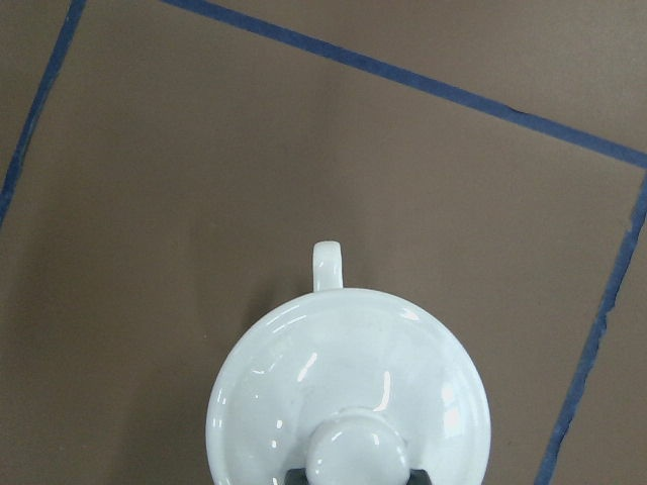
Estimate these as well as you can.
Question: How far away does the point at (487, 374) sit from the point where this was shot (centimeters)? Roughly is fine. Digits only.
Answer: 30

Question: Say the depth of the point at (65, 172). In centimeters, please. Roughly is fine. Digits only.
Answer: 31

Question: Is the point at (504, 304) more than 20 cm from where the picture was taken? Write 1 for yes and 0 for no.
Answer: 1

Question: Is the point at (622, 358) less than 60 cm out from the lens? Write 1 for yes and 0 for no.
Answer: 1

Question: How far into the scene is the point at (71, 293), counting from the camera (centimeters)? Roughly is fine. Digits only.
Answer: 31

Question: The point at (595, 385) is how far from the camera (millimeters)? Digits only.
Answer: 302

